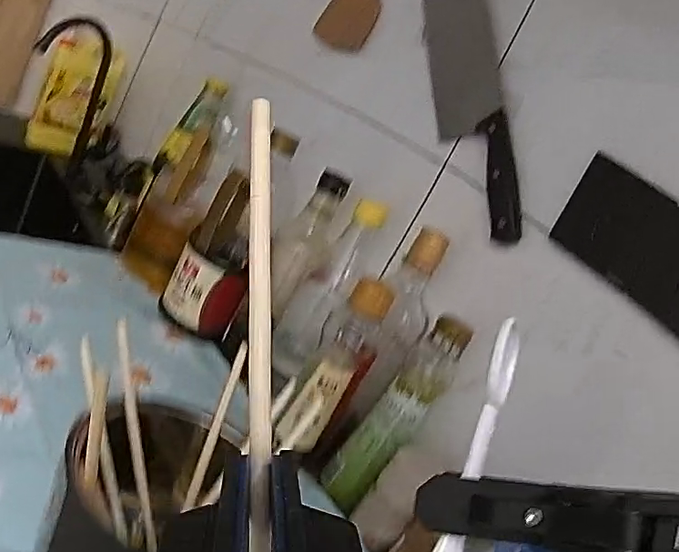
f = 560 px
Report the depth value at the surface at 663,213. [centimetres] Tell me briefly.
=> 40.1cm from the camera.
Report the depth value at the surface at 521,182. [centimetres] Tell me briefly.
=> 49.7cm from the camera.
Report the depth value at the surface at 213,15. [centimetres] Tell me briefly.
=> 90.3cm from the camera.
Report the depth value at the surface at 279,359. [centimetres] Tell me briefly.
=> 57.8cm from the camera.
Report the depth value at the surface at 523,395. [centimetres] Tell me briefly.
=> 46.8cm from the camera.
